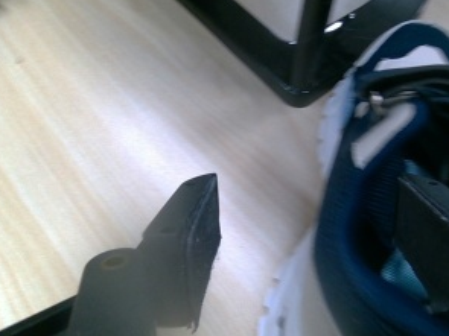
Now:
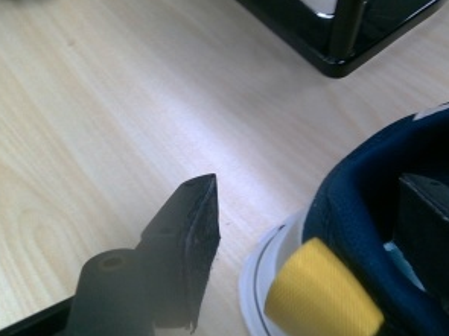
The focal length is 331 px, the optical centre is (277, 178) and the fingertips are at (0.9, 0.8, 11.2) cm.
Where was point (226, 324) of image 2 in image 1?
out of view
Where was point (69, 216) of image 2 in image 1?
[3, 255]
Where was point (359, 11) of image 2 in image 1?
[321, 39]
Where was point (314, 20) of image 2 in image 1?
[278, 48]
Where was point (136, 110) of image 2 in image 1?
[86, 136]
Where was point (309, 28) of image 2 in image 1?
[273, 55]
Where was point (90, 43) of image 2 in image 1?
[41, 61]
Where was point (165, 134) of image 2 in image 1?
[116, 163]
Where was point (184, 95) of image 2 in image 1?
[140, 121]
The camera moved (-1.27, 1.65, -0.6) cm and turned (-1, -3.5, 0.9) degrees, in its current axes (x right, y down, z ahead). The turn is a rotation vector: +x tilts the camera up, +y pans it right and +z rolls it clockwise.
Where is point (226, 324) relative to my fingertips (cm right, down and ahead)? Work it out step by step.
In image 1: out of view, so can't triangulate
Depth ≈ 15.8 cm
Right of the camera = (x − centre x) × depth / focal length = (226 − 277) × 15.8 / 331 = -2.4 cm
Down from the camera = (y − centre y) × depth / focal length = (324 − 178) × 15.8 / 331 = 7.0 cm
From the fingertips = (right, down, depth) − fingertips = (-2.4, 7.0, 15.8) − (0.9, 0.8, 11.2) = (-3.3, 6.2, 4.6) cm
Between the fingers? no
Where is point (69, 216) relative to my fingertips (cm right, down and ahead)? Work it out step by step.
In image 1: (3, 255)
Lens distortion: small
Without the rotation = (3, 255) rotated by (1, 3.5, -0.9) degrees = (38, 249)
Shift in y = 249 − 216 = 33 px
Pixels from centre = 249 − 178 = 71 px
Depth = (focal length × move down − pixels from centre × move ahead) / shift = (331 × 1.65 − 71 × (-0.6)) / 33 = (546.15 − (-42.6)) / 33 = 588.75 / 33 = 17.8 cm
Right of the camera = (x − centre x) × depth / focal length = (69 − 277) × 17.8 / 331 = -11.2 cm
Down from the camera = (y − centre y) × depth / focal length = (216 − 178) × 17.8 / 331 = 2.0 cm
From the fingertips = (right, down, depth) − fingertips = (-11.2, 2.0, 17.8) − (0.9, 0.8, 11.2) = (-12.1, 1.2, 6.6) cm
Between the fingers? no
